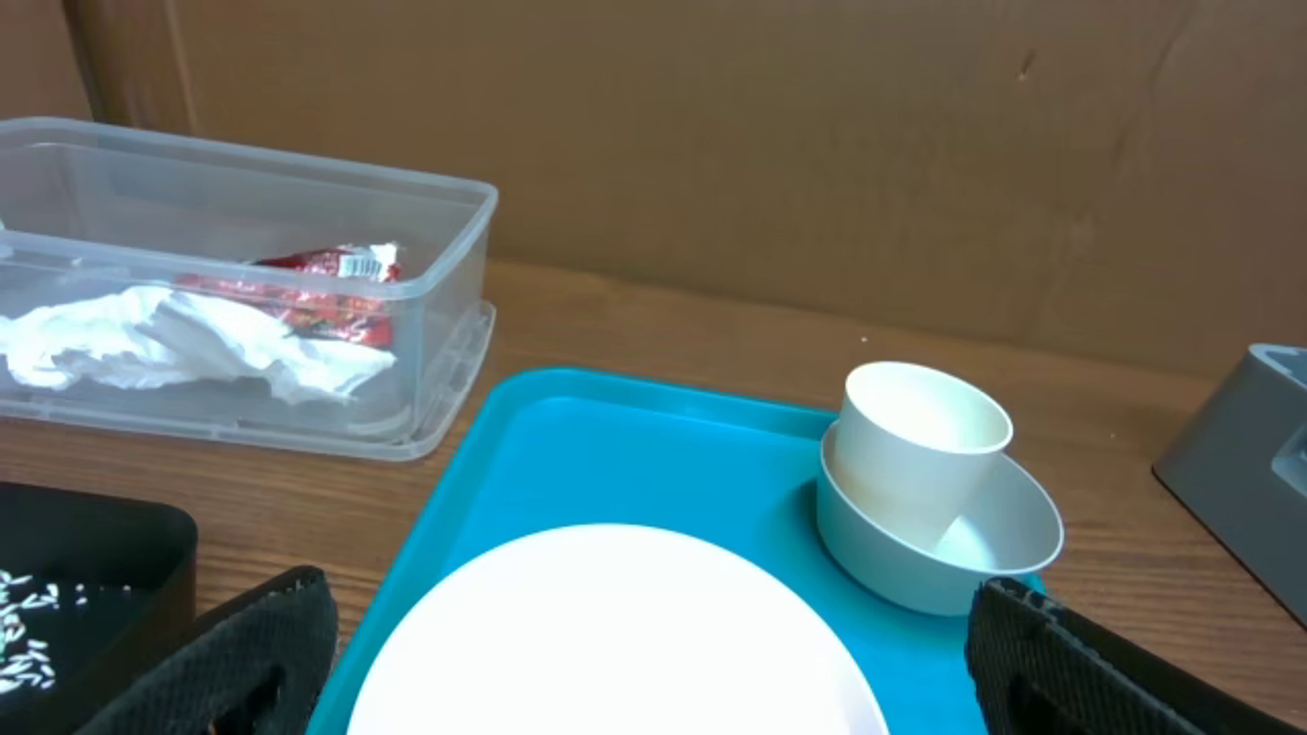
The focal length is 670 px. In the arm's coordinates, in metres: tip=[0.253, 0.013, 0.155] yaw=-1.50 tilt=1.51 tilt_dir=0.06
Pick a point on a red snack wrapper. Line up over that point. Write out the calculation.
Red snack wrapper: at (342, 317)
Spot straight below the gripper: below the picture
Gap right in the picture ≈ -0.140 m
Gap up in the picture ≈ 0.222 m
Picture right, in the arm's axes = (cos(yaw), sin(yaw)) = (cos(-1.50), sin(-1.50)) = (0.071, -0.997)
Picture up, in the arm's axes = (-sin(yaw), cos(yaw)) = (0.997, 0.071)
Move = gap right × picture right + gap up × picture up = -0.140 × (0.071, -0.997) + 0.222 × (0.997, 0.071) = (0.211, 0.155) m
Target = tip + move = (0.253, 0.013) + (0.211, 0.155) = (0.464, 0.168) m
Distance to move = √(0.211² + 0.155²) = 0.262 m
Lined up before moving (within 0.02 m)? 0.262 ≥ 0.02, so no
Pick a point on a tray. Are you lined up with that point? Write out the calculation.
Tray: at (597, 448)
Spot straight below the gripper: below the picture
Gap right in the picture ≈ -0.008 m
Gap up in the picture ≈ 0.250 m
Picture right, in the arm's axes = (cos(yaw), sin(yaw)) = (cos(-1.50), sin(-1.50)) = (0.071, -0.997)
Picture up, in the arm's axes = (-sin(yaw), cos(yaw)) = (0.997, 0.071)
Move = gap right × picture right + gap up × picture up = -0.008 × (0.071, -0.997) + 0.250 × (0.997, 0.071) = (0.249, 0.026) m
Target = tip + move = (0.253, 0.013) + (0.249, 0.026) = (0.502, 0.039) m
Distance to move = √(0.249² + 0.026²) = 0.250 m
Lined up (within 0.02 m)? 0.250 ≥ 0.02, so no
